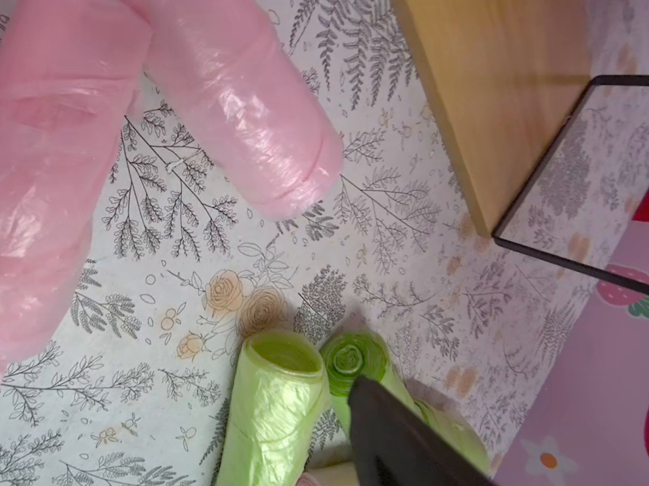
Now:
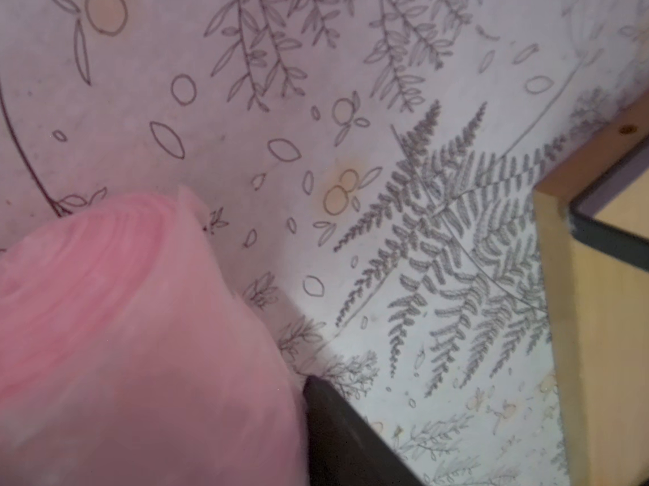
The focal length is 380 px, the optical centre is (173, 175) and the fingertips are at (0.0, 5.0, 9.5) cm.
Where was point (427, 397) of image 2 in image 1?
[353, 110]
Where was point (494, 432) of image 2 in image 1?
[402, 148]
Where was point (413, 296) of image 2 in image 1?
[328, 31]
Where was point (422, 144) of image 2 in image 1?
out of view
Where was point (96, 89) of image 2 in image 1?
out of view
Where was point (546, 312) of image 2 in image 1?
[409, 53]
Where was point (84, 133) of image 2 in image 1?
out of view
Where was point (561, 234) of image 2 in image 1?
out of view
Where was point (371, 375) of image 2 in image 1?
[316, 86]
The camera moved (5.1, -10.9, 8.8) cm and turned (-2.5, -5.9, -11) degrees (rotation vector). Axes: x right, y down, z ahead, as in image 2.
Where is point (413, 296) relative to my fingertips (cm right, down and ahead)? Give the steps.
In image 1: (328, 31)
Lens distortion: small, but non-square pixels can throw off triangulation
Estimated depth ~ 12.8 cm
Right of the camera ~ 8.1 cm
Down from the camera ~ 3.8 cm
Offset = (right, down, depth) - fingertips = (8.1, 3.8, 12.8) - (0.0, 5.0, 9.5) = (8.1, -1.2, 3.3) cm
Would closing now pinch that exact spot? no
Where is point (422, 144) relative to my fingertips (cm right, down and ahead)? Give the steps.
In image 1: out of view, so can't triangulate
Estimated depth ~ 10.8 cm
Right of the camera = (x - centre x) * depth / focal length = (422 - 173) * 10.8 / 380 = 7.1 cm
Down from the camera = (y - centre y) * depth / focal length = (144 - 175) * 10.8 / 380 = -0.9 cm
Offset = (right, down, depth) - fingertips = (7.1, -0.9, 10.8) - (0.0, 5.0, 9.5) = (7.1, -5.9, 1.3) cm
Would closing now pinch that exact spot? no
